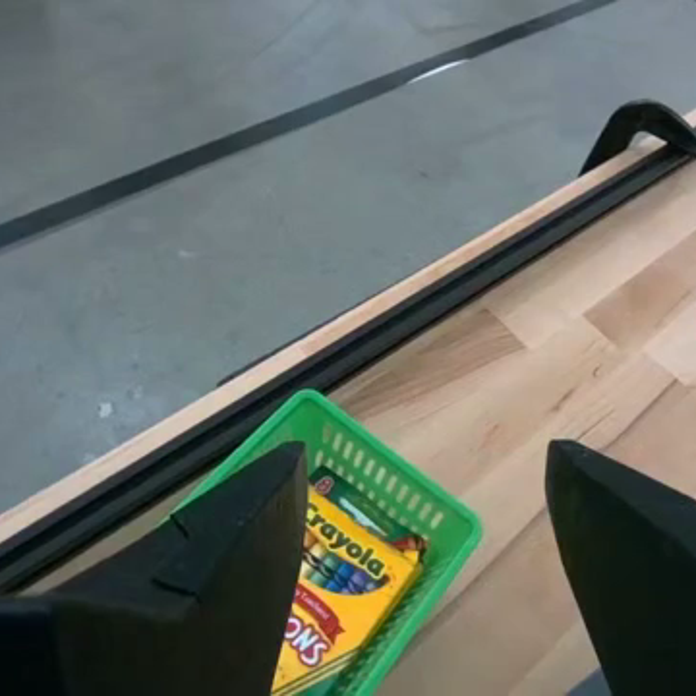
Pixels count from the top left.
Query: How far am I from the yellow crayon box at (339, 577), measured at the fingertips in centimetres? A rough figure will do.
Result: roughly 20 cm
Query: How far would the fingers have to move in a straight line to touch the green basket at (405, 464) in centimetres? A rough figure will do.
Result: 19 cm away.
